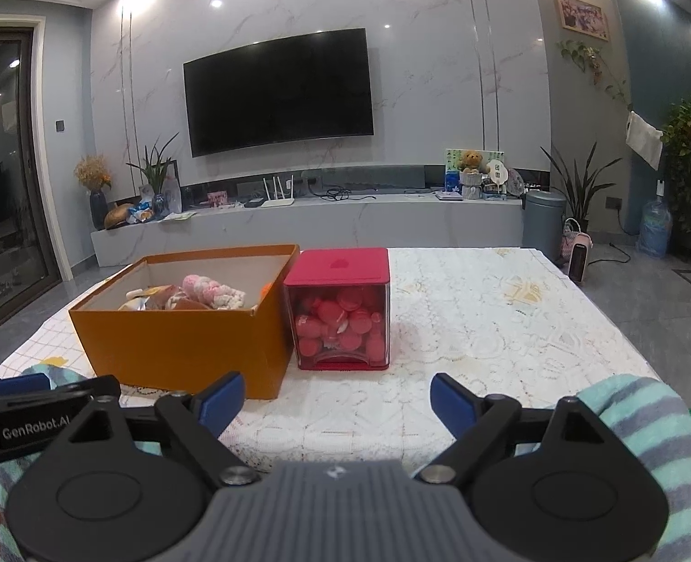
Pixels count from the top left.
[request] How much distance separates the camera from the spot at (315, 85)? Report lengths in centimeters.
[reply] 179.5 cm.
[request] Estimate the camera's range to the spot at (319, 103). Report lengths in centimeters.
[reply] 184.5 cm.
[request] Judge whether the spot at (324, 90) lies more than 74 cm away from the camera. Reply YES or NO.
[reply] YES.
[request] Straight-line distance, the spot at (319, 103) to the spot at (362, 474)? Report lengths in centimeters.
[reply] 210.2 cm.
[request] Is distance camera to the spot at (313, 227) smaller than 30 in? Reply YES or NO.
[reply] NO.
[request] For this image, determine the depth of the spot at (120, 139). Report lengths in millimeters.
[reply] 2077 mm.
